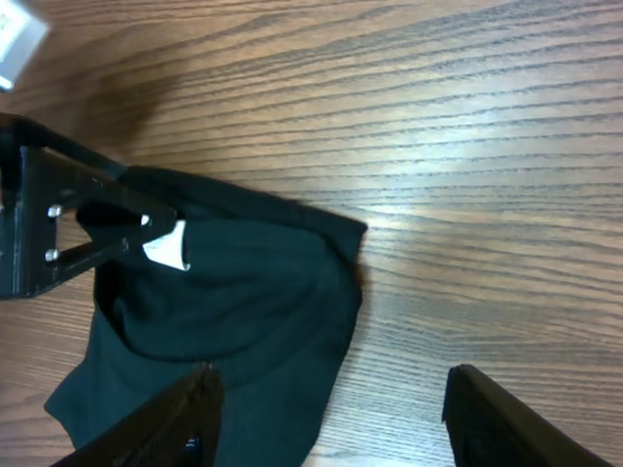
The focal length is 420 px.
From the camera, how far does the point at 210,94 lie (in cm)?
28.5

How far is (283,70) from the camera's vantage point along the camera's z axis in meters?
0.27

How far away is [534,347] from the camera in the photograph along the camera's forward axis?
0.24 m

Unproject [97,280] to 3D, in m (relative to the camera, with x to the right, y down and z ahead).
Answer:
(-0.154, 0.034, 0.312)

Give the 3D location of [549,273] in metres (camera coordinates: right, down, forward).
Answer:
(0.136, 0.023, 0.232)

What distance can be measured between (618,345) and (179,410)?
0.815 feet

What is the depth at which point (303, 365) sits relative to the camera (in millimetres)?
278

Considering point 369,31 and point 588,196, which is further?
point 369,31

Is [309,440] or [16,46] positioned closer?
[16,46]

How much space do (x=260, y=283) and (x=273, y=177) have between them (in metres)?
0.07

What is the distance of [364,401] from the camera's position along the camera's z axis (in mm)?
272

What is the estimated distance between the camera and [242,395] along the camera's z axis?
0.29 metres

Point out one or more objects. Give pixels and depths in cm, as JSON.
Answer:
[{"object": "garment", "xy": [271, 385], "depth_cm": 28.6}]

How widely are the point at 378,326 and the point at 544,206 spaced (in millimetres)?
121

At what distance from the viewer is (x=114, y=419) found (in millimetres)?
326

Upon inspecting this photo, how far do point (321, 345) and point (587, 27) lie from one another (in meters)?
0.24

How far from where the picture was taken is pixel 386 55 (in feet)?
0.82

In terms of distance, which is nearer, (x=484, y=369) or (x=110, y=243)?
(x=110, y=243)
